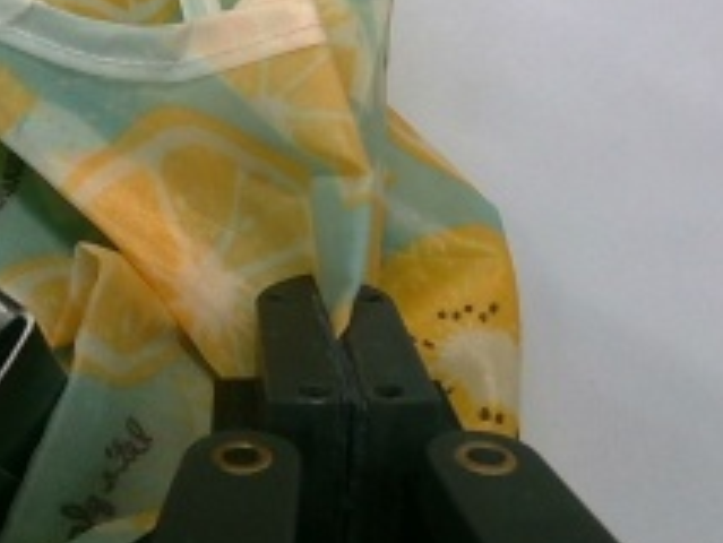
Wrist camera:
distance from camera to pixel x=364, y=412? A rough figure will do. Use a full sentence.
Pixel x=364, y=412 appears at a camera distance of 8 centimeters.
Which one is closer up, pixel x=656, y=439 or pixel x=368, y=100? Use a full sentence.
Of pixel x=656, y=439 and pixel x=368, y=100, the camera is closer to pixel x=368, y=100.
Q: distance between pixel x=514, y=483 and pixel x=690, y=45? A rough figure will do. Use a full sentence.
From pixel x=514, y=483 to pixel x=690, y=45 it is 14 centimeters.
